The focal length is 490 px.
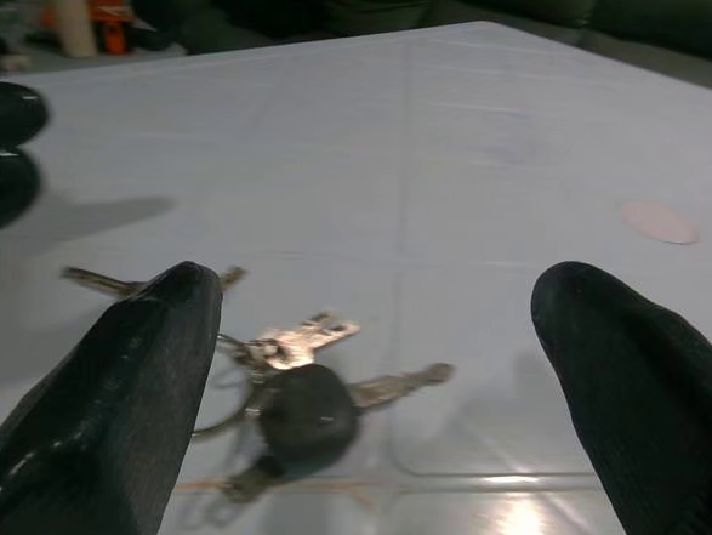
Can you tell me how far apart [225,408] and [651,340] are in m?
0.13

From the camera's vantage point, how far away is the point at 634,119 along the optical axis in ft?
1.38

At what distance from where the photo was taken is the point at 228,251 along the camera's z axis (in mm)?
220

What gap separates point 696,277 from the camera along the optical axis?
25.2cm

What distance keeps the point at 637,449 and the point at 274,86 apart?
14.17 inches

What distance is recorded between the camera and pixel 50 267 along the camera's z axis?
19.7 cm

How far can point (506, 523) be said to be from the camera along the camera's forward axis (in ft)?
0.48

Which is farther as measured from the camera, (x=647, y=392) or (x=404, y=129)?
(x=404, y=129)

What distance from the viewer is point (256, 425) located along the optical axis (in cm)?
15.5

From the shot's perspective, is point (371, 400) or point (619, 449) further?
point (371, 400)

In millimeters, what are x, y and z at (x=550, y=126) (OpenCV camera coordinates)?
(150, -109, 383)

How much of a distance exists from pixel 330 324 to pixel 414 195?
11.2 centimetres

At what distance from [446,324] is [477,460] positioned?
0.189ft

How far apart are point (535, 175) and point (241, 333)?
0.22 metres

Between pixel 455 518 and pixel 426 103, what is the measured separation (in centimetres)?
31.8

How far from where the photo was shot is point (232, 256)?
0.22 meters

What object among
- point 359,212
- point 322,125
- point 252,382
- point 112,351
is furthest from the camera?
point 322,125

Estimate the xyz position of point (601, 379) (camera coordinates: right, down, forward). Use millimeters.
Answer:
(40, 18, 81)

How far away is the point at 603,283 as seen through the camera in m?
0.09

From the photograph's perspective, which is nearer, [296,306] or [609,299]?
[609,299]

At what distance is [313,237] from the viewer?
0.24 meters

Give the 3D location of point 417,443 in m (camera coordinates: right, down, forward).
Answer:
(0.020, 0.056, 0.161)

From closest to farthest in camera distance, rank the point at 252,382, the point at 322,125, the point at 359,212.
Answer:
the point at 252,382
the point at 359,212
the point at 322,125
